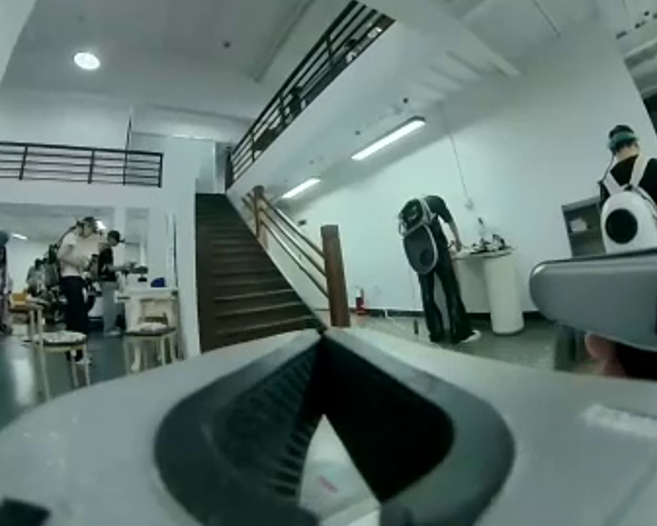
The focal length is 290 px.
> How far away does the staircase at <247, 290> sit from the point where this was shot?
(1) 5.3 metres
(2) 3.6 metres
(2) 3.6 metres
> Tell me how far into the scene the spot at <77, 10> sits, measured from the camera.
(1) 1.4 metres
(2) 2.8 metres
(2) 2.8 metres
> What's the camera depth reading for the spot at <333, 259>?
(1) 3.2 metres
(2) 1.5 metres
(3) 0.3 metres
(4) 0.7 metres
(1) 3.2 metres
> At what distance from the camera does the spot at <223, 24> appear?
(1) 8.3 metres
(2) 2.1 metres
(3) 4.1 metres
(3) 4.1 metres
